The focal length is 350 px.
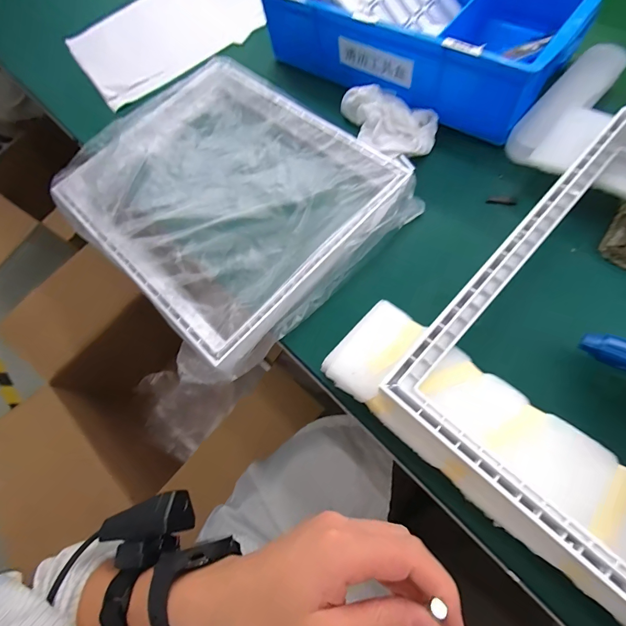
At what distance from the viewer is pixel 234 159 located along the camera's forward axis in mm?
416

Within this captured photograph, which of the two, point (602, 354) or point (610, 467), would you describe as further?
point (602, 354)

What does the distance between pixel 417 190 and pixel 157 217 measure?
0.282m

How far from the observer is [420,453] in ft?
0.838

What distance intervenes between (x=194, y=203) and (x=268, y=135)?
0.119 m

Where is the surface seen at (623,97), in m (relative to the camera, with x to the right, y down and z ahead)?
(0.552, -0.384, 0.624)

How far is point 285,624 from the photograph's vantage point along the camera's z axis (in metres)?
0.181

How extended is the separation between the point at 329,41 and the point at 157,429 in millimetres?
982

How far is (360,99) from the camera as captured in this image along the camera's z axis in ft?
1.316

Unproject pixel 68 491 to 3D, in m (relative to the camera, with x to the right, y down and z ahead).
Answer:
(-0.698, 0.510, 1.013)

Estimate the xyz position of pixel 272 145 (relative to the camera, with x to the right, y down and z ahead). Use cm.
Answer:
(-4.7, -19.4, 41.0)

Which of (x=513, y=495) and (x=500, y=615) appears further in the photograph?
(x=500, y=615)

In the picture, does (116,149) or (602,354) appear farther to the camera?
(116,149)

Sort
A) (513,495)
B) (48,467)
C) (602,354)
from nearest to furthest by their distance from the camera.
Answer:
(513,495)
(602,354)
(48,467)

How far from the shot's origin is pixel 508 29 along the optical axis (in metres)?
0.455

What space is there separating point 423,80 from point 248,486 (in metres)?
0.536

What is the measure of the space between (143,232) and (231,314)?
137 millimetres

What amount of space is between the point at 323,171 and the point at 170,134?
0.198 meters

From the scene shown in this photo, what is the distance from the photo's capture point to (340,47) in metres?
0.410

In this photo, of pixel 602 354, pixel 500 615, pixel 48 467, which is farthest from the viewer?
pixel 48 467

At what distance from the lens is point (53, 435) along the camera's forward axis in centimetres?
94.7

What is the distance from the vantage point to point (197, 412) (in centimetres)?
101.0

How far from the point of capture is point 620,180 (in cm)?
30.3
